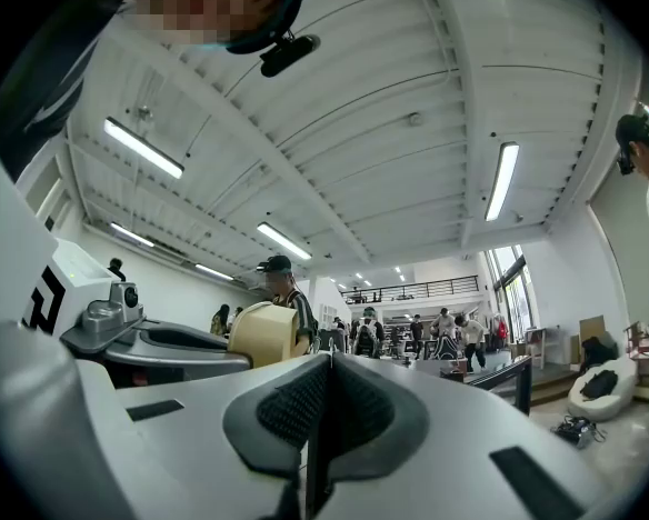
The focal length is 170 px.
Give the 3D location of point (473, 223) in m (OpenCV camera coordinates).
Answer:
(2.644, -0.683, 2.362)

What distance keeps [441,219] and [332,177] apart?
193.3cm

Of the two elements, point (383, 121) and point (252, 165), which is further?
point (252, 165)

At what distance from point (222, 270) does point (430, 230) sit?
5.447 meters

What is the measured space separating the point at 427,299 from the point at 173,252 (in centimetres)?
741.8

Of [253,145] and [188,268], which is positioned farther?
[188,268]

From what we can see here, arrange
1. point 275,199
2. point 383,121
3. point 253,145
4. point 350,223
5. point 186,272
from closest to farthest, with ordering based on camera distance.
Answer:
point 383,121, point 253,145, point 275,199, point 350,223, point 186,272

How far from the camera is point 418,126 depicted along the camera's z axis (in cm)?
130.5

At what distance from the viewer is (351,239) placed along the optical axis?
3.040 meters

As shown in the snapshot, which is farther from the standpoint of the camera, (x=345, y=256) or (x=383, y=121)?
(x=345, y=256)

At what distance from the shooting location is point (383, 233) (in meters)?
3.006

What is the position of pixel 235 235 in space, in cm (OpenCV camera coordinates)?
(-186.1, -53.4, 327.8)

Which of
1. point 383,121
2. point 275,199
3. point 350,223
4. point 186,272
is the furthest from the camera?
point 186,272

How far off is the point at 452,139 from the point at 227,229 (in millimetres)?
3849

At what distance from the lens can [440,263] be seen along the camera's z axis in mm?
4136

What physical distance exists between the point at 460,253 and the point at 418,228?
114.5 centimetres

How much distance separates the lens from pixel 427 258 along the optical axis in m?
3.106

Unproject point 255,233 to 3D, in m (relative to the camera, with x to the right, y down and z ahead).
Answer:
(-1.422, -0.543, 3.310)

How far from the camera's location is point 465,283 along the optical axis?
3.798 metres

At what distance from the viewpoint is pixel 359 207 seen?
2.465 metres

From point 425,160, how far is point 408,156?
0.219 metres

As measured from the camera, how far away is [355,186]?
83.58 inches

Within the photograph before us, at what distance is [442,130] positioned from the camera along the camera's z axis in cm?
127.0
